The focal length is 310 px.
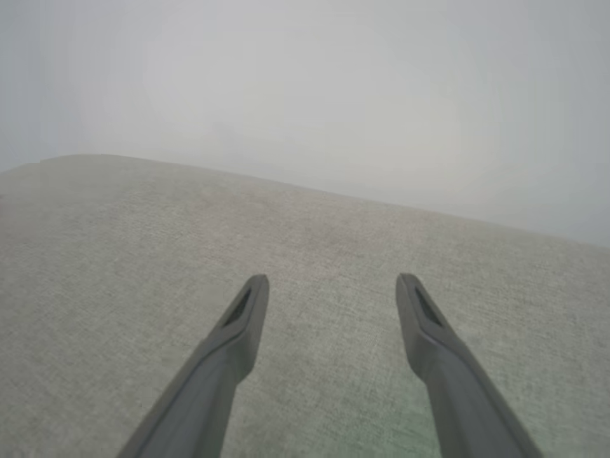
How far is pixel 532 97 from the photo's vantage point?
0.334 metres

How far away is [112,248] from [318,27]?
0.349m

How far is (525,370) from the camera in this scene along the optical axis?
0.129 metres

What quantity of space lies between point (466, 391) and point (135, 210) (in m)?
0.303

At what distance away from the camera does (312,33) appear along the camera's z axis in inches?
16.26

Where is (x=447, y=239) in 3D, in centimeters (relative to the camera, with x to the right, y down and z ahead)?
(10.7, 0.8, 22.9)

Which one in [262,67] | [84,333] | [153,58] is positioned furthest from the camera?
[153,58]

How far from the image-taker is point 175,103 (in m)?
0.575

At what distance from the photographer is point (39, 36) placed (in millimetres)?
660

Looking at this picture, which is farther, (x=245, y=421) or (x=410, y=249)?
(x=410, y=249)

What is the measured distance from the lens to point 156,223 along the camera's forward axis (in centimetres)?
27.2

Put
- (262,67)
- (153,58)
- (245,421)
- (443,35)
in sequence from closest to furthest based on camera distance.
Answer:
(245,421) < (443,35) < (262,67) < (153,58)

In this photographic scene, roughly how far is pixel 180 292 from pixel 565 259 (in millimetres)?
252

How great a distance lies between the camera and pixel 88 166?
1.462 ft

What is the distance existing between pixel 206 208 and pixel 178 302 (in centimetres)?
12.7

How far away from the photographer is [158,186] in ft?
1.156

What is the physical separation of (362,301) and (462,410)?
113mm

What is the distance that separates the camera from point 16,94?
0.761m

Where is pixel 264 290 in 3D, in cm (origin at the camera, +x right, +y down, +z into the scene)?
(-1.3, 2.0, 10.2)

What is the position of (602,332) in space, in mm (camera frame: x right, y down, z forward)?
(151, 52, 144)

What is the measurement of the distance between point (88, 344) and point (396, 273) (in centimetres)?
17.4

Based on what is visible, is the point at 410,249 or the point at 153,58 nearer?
the point at 410,249

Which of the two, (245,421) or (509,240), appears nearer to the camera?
(245,421)
